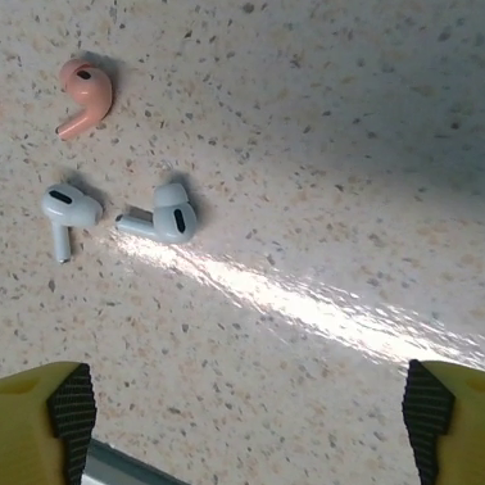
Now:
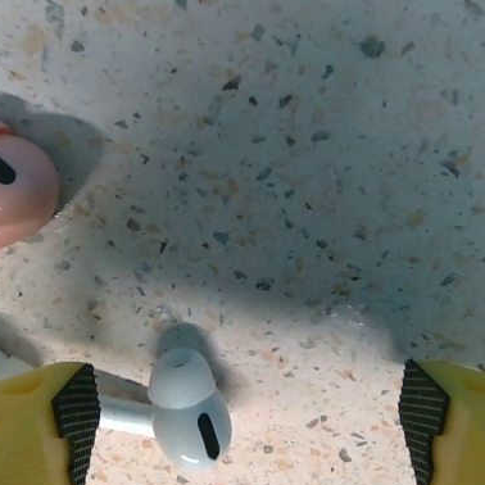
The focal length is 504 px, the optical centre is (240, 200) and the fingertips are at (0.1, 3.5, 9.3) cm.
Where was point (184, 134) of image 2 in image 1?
[168, 61]
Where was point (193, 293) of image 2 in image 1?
[177, 150]
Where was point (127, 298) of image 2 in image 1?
[146, 157]
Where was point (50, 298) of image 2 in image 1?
[109, 161]
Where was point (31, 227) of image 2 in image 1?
[101, 115]
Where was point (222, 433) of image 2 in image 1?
[188, 222]
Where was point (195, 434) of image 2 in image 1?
[172, 220]
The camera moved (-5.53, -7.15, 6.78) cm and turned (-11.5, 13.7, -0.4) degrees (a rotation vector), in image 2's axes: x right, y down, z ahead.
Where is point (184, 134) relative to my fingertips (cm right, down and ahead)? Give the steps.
Same point in image 1: (168, 61)
Lens distortion: small
With the camera's turn undone = (168, 61) rotated by (11.5, -13.7, 0.4) degrees = (27, -72)
Shift in y = -72 - 134 = -206 px
Pixels from centre = -72 - 200 = -272 px
Depth = (focal length · move down - pixels from centre · move ahead) / shift = (504 · (-7.15) - (-272) · 6.78) / (-206) = (-3603.6 - (-1844.16)) / (-206) = -1759.44 / (-206) = 8.5 cm
Right of the camera = (x - centre x) · depth / focal length = (184 - 240) · 8.5 / 504 = -0.9 cm
Down from the camera = (y - centre y) · depth / focal length = (134 - 200) · 8.5 / 504 = -1.1 cm
Offset = (right, down, depth) - fingertips = (-0.9, -1.1, 8.5) - (0.1, 3.5, 9.3) = (-1.0, -4.6, -0.8) cm
Between the fingers? no
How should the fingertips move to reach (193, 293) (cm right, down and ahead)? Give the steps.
Same point in image 1: (177, 150)
Lens distortion: small
With the camera's turn undone = (177, 150) rotated by (11.5, -13.7, 0.4) degrees = (43, 36)
Shift in y = 36 - 293 = -257 px
Pixels from centre = 36 - 200 = -164 px
Depth = (focal length · move down - pixels from centre · move ahead) / shift = (504 · (-7.15) - (-164) · 6.78) / (-257) = (-3603.6 - (-1111.92)) / (-257) = -2491.68 / (-257) = 9.7 cm
Right of the camera = (x - centre x) · depth / focal length = (193 - 240) · 9.7 / 504 = -0.9 cm
Down from the camera = (y - centre y) · depth / focal length = (293 - 200) · 9.7 / 504 = 1.8 cm
Offset = (right, down, depth) - fingertips = (-0.9, 1.8, 9.7) - (0.1, 3.5, 9.3) = (-1.0, -1.7, 0.4) cm
Between the fingers? maybe
